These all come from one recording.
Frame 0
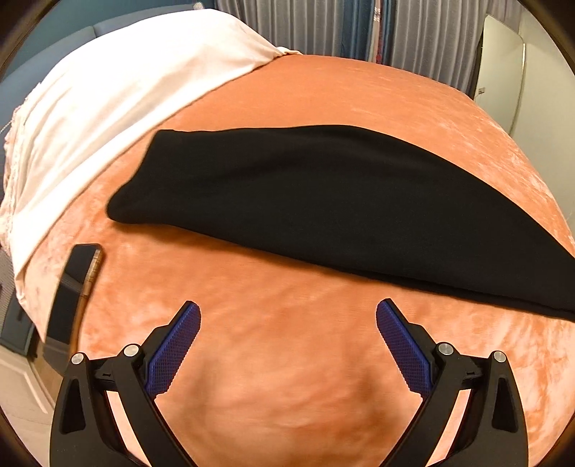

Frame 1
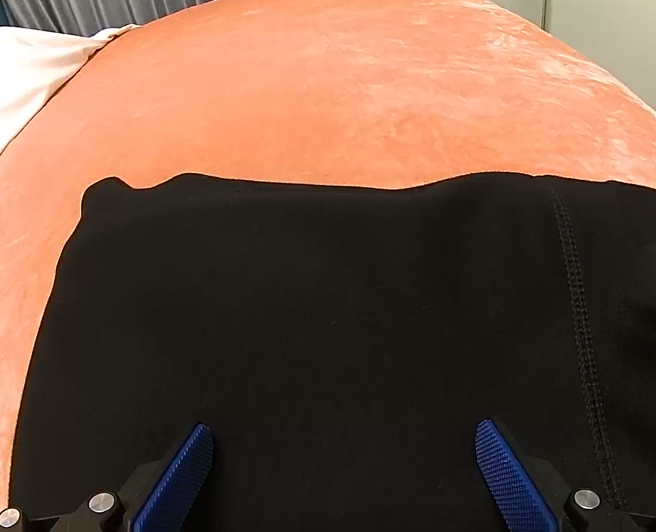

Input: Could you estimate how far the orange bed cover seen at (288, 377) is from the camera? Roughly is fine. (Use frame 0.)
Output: Roughly 0.13m.
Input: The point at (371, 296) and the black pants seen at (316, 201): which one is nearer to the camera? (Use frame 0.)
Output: The point at (371, 296).
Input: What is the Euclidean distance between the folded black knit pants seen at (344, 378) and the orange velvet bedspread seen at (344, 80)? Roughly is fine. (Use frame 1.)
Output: Roughly 0.28m.
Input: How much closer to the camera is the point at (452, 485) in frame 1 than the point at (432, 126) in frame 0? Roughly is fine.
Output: 0.28m.
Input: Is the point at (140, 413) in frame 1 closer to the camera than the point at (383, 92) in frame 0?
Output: Yes.
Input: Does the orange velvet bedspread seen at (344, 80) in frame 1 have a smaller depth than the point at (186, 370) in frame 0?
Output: No.
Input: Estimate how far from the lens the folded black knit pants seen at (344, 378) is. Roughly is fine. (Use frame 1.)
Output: Roughly 0.13m.
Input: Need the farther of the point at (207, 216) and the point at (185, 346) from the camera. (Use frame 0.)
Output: The point at (207, 216).
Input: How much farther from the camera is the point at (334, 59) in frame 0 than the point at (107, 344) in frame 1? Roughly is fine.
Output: 0.80m.
